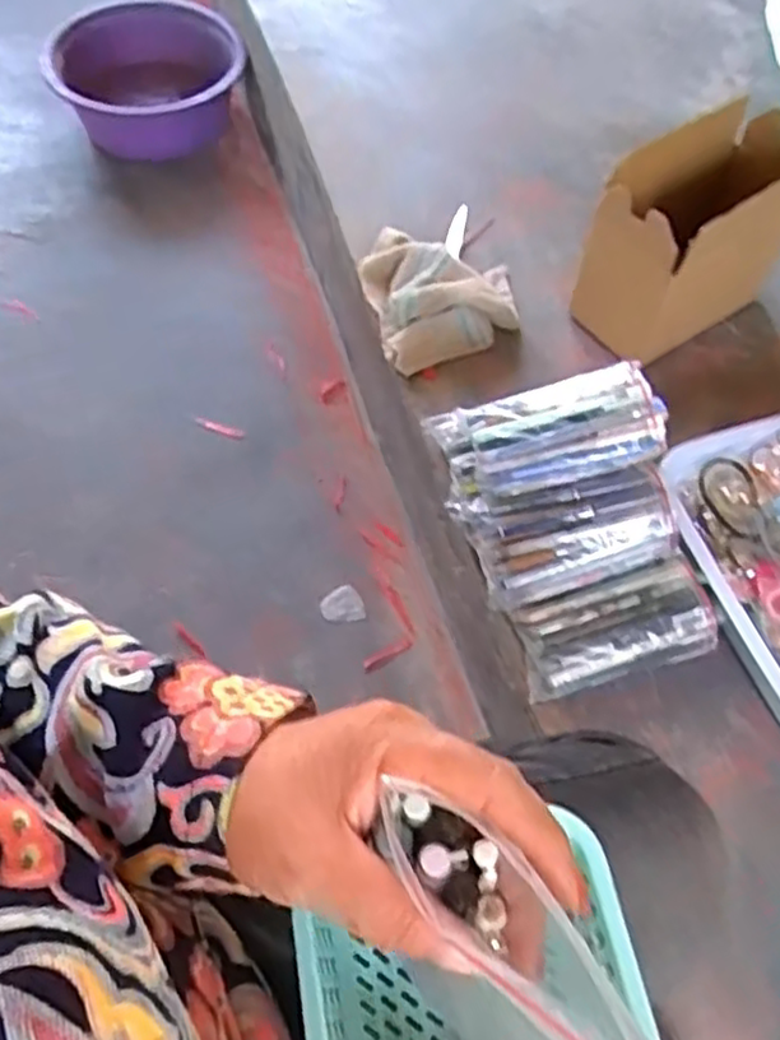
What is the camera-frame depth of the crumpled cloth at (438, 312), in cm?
87.3
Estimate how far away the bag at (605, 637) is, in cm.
69.0
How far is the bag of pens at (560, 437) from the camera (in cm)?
69.5
